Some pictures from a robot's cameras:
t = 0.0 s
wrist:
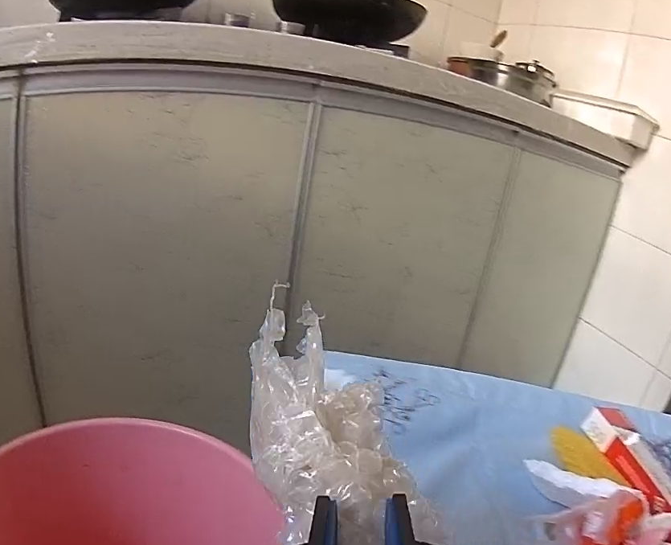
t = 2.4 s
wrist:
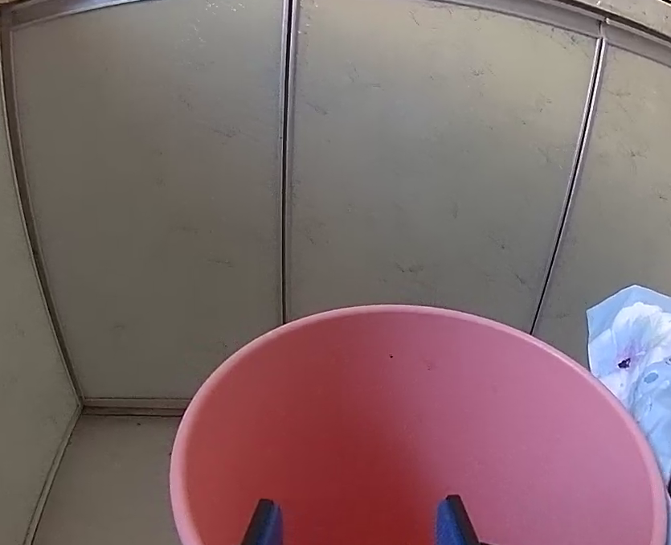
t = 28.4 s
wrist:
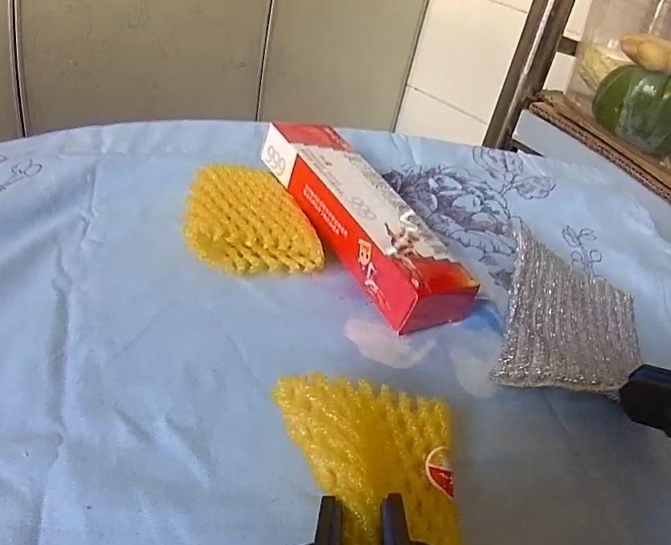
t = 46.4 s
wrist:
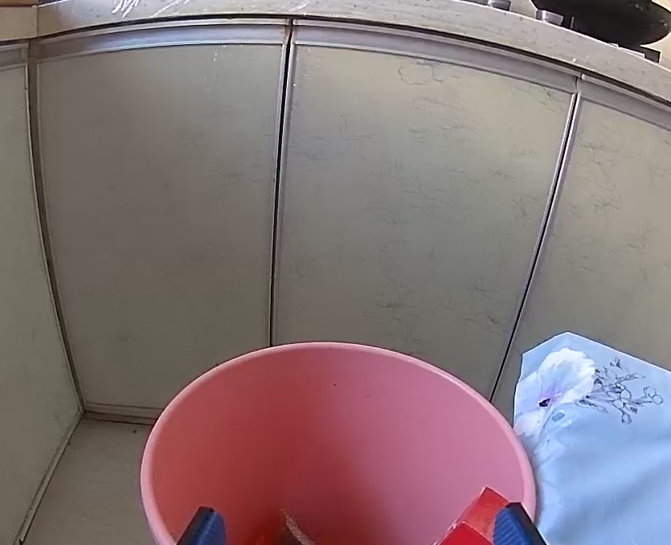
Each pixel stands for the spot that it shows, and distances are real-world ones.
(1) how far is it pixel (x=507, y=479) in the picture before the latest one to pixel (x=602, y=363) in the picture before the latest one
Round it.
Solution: 3 in
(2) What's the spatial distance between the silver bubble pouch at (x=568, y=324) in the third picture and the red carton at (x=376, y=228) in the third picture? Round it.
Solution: 4 in
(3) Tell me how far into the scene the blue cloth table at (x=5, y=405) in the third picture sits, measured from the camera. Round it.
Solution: 6 in
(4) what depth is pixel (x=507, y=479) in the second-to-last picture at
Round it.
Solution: 6 in
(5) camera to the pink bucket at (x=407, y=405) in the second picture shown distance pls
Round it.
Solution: 12 in
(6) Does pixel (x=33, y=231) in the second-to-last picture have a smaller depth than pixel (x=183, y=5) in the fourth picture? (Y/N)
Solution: Y
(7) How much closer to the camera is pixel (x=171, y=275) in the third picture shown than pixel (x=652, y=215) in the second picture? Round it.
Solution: 18 in
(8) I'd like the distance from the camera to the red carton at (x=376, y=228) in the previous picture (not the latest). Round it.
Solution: 8 in
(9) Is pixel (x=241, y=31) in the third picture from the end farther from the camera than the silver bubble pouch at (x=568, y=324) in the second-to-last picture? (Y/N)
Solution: Y
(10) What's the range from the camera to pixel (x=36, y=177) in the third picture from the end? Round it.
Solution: 24 in
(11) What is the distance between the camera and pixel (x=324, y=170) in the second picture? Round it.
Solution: 25 in
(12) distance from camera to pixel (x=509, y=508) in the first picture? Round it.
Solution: 11 in
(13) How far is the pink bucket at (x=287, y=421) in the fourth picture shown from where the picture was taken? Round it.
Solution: 14 in
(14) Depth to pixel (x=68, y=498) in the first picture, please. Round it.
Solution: 11 in
